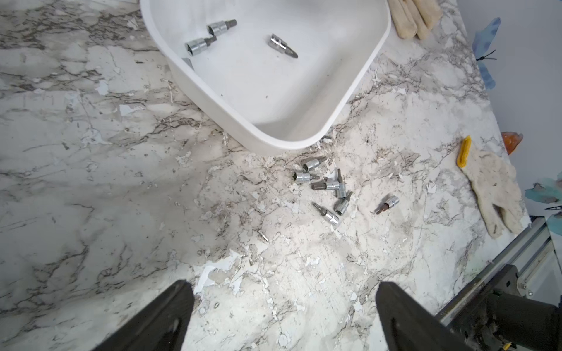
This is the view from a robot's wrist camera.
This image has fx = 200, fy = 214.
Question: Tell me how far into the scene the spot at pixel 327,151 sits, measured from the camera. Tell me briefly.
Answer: Looks like 247 mm.

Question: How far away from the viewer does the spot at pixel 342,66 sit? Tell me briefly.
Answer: Around 273 mm.

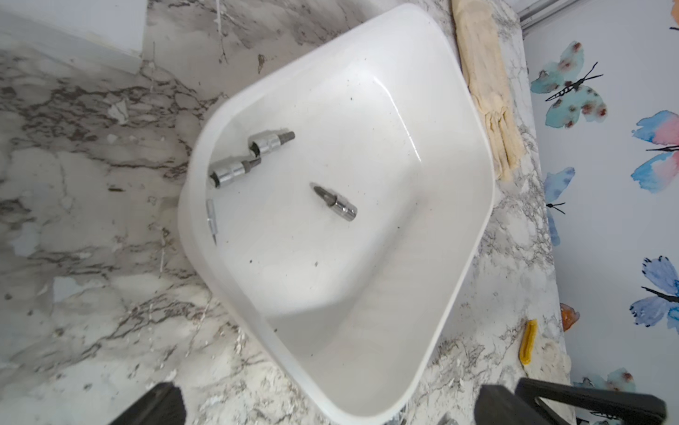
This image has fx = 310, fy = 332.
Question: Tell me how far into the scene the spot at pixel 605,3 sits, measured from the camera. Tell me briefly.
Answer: Looks like 568 mm.

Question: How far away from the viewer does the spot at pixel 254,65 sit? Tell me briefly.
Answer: Around 207 mm.

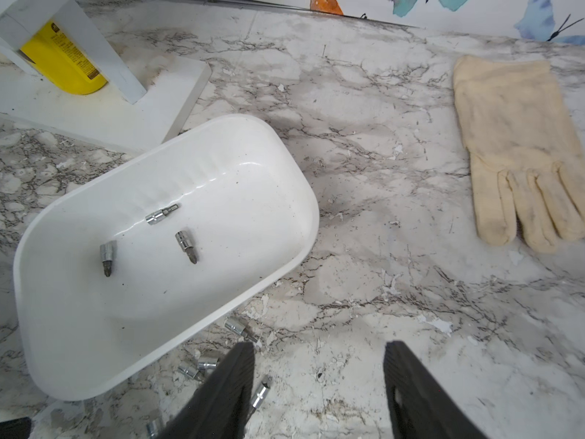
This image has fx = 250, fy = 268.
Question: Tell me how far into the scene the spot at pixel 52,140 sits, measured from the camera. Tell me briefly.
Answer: Looks like 350 mm.

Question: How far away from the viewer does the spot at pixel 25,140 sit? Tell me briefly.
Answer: Around 355 mm.

